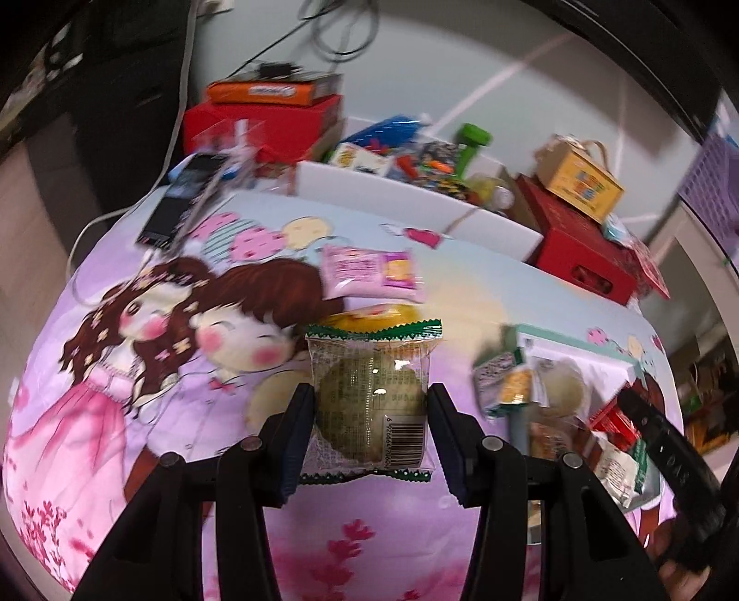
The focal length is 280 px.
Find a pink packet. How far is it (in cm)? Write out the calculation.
Location: (350, 272)
Edge pixels: (320, 272), (415, 274)
Size in the image = √((415 − 320)² + (274 − 272)²) = 95 px
Actual size ≈ 9.9 cm
Distance from the camera = focal length × actual size ÷ size in the image = 280 × 9.9 ÷ 95 = 29.2 cm
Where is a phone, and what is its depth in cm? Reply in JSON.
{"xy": [173, 217], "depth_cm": 27.6}
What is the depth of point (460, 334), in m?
0.295
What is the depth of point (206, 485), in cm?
6.1
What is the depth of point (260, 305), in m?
0.261
